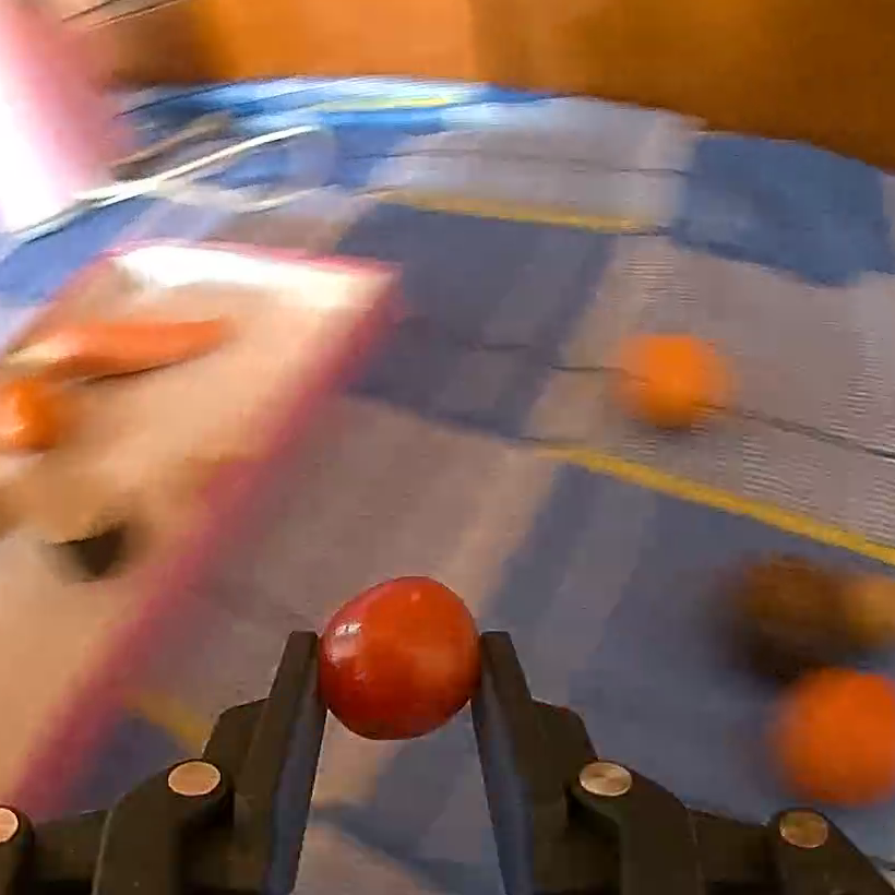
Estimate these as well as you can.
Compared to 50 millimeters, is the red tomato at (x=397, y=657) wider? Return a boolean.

False

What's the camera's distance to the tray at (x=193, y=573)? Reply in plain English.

Looks like 227 millimeters.

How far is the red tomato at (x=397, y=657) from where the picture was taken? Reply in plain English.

105 millimeters or so.

